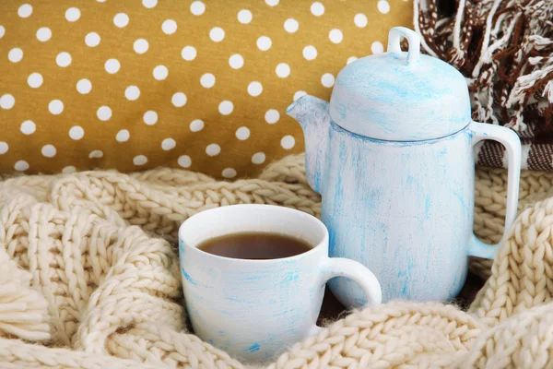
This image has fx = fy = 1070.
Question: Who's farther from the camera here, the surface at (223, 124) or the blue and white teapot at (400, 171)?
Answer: surface at (223, 124)

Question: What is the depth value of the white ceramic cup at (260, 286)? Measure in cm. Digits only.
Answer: 63.7

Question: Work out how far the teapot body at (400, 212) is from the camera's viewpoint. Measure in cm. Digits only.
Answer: 67.0

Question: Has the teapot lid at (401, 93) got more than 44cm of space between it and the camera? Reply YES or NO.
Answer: YES.

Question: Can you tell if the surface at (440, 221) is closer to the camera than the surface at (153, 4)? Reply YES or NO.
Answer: YES.

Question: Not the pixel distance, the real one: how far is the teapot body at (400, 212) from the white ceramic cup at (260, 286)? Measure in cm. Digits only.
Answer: 10.3

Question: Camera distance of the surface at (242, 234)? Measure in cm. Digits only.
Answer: 70.2

